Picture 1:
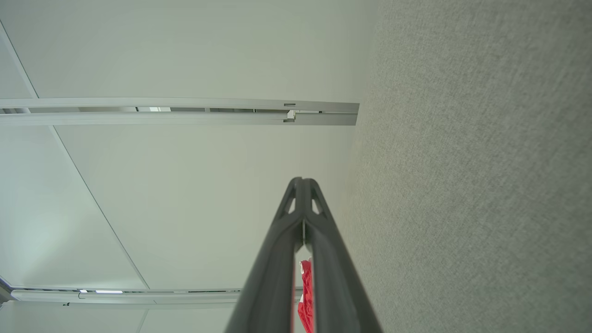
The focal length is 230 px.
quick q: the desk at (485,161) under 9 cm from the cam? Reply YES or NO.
NO
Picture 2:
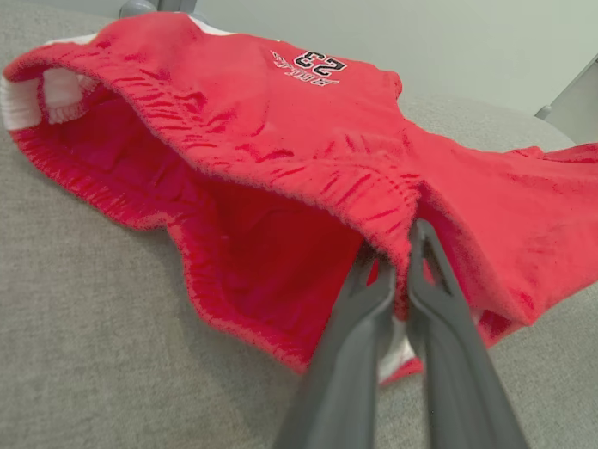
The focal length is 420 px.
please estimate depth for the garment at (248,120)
approximately 17.7 cm
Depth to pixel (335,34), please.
approximately 66.9 cm
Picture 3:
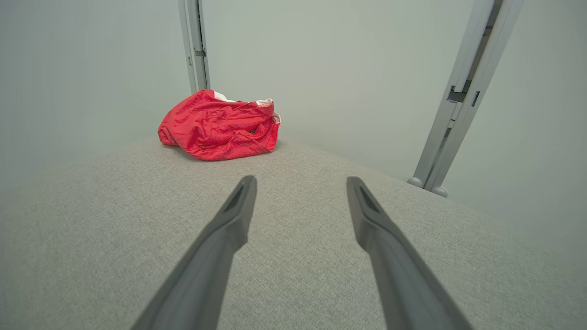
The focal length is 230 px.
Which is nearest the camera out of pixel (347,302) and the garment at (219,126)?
pixel (347,302)
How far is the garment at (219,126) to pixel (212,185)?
approximately 14.1 cm
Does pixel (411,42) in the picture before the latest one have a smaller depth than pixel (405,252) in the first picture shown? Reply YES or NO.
NO
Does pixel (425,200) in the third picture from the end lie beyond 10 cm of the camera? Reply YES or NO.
YES
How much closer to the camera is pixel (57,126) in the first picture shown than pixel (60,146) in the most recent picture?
11.2 cm
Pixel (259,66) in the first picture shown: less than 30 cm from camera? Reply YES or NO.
NO
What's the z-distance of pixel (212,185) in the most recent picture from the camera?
approximately 34.0 cm
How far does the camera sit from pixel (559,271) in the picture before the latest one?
approximately 17.3 cm
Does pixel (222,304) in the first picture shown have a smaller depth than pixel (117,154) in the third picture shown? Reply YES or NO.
NO
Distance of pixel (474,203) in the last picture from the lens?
approximately 58.6 cm
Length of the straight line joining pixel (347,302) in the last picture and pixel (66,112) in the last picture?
approximately 102.6 cm
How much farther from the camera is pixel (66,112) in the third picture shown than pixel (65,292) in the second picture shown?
57.7 cm
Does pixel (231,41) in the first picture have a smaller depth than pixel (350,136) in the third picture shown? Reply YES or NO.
YES
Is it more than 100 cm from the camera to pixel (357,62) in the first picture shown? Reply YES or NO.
NO
